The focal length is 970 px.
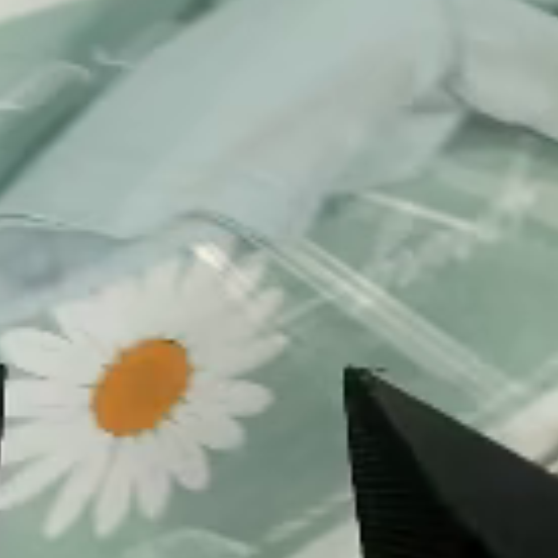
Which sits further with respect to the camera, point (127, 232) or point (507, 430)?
point (507, 430)

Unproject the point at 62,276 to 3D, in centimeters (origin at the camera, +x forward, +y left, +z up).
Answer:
(27.4, 6.2, 0.1)

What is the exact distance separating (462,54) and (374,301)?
0.331ft

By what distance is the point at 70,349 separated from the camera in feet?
0.947

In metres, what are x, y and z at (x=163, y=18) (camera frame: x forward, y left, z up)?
(0.258, 0.031, 0.070)

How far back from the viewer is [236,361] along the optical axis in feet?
1.113

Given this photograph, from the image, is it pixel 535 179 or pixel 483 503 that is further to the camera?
pixel 535 179

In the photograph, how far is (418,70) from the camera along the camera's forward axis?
29.0 centimetres

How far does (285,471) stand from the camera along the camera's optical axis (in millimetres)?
390

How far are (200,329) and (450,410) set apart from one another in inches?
6.61

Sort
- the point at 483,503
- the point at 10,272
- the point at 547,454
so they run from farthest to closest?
the point at 547,454
the point at 10,272
the point at 483,503

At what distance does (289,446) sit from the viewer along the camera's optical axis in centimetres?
38.3

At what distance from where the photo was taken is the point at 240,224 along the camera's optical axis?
304mm

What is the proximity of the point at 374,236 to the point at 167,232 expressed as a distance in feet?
0.303

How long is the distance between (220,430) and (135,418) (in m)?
0.042

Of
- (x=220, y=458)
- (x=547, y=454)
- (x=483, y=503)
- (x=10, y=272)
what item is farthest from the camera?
(x=547, y=454)

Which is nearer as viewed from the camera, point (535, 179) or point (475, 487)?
point (475, 487)

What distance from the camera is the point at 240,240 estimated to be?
12.31 inches

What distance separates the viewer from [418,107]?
307 mm

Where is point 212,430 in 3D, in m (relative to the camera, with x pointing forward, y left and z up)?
(0.349, 0.024, -0.054)

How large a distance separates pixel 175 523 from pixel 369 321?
0.106 metres

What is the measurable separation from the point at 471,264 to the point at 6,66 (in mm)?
226

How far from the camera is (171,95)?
10.17 inches
